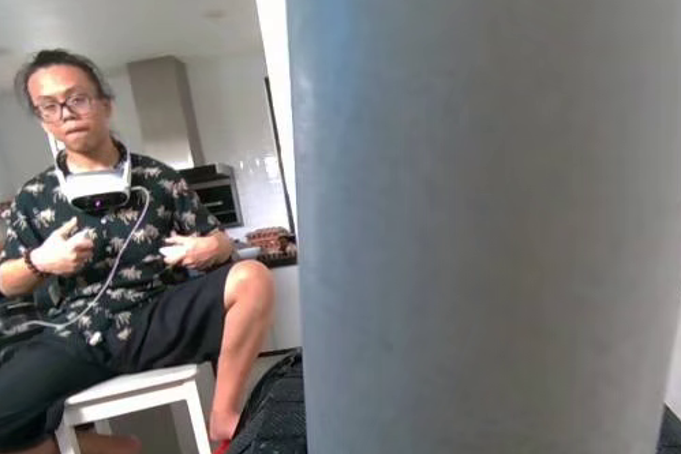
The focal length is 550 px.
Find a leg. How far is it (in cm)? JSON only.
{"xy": [489, 304], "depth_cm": 5.0}
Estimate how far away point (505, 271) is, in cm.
4.9
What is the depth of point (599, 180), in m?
0.048
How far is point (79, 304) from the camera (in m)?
1.390
